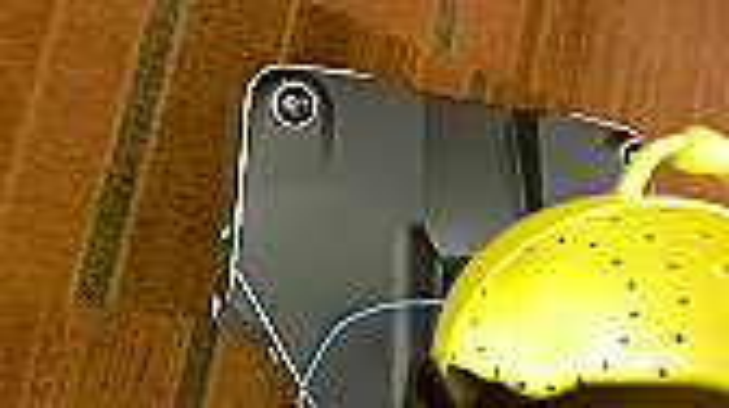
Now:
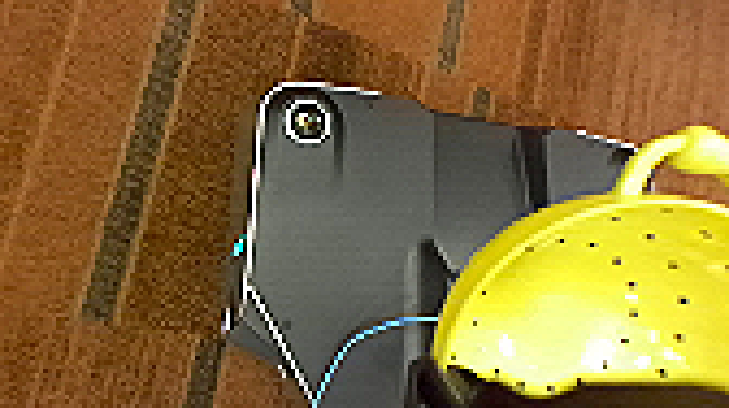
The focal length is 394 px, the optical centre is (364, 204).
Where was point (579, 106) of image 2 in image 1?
[578, 89]
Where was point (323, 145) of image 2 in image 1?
[310, 128]
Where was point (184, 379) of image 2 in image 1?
[179, 362]
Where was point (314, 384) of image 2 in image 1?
[301, 368]
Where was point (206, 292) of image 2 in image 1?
[198, 276]
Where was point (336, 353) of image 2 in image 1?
[323, 337]
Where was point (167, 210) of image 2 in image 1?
[158, 194]
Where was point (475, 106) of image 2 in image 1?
[470, 88]
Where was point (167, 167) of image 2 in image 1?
[158, 150]
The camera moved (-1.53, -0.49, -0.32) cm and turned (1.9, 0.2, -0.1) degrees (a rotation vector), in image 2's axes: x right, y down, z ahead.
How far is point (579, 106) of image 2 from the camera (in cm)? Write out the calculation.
Match in image 1: (578, 89)
Lens distortion: small
Corrected for the turn = (578, 89) rotated by (-1.9, -0.2, 0.1) degrees = (574, 104)
Disparity in x = 574 − 579 = -5 px, too small to triangulate
Estimated depth ≈ 100.1 cm
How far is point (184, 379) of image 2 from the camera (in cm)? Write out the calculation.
Match in image 1: (179, 362)
Lens distortion: small
Corrected for the turn = (179, 362) rotated by (-1.9, -0.2, 0.1) degrees = (174, 377)
Disparity in x = 174 − 184 = -10 px
Pixels from centre = 174 − 364 = -190 px
Depth = (focal length × move right − pixels from centre × move ahead) ÷ disparity = (394 × (-1.53) − (-190) × (-0.32)) ÷ (-10) = (-602.82 − 60.8) ÷ (-10) = -663.62 ÷ (-10) = 66.4 cm
